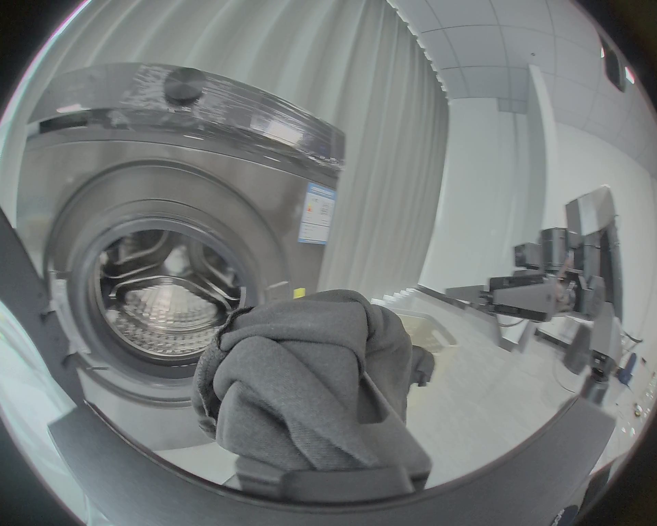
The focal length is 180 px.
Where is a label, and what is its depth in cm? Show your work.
Location: (316, 214)
Edge pixels: (312, 243), (322, 185)
Apparent size = sqrt((322 - 312)^2 + (243 - 185)^2) = 59 px
True size ≈ 11.2 cm
Depth = focal length * true size / apparent size = 180 * 11.2 / 59 = 34.2 cm
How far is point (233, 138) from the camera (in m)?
0.194
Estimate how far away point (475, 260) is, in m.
1.882
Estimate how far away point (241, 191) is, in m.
0.232
